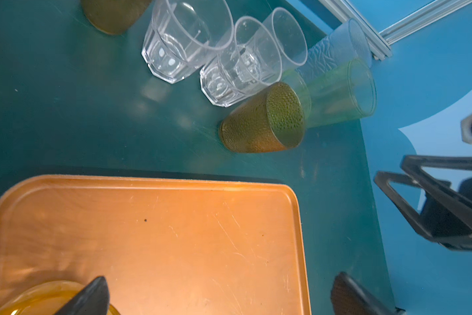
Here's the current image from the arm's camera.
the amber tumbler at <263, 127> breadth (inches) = 2.7
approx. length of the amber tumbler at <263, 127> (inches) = 4.3
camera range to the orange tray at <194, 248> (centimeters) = 26.0
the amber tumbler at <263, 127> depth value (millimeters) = 248
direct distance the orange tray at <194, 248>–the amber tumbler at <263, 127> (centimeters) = 15.2
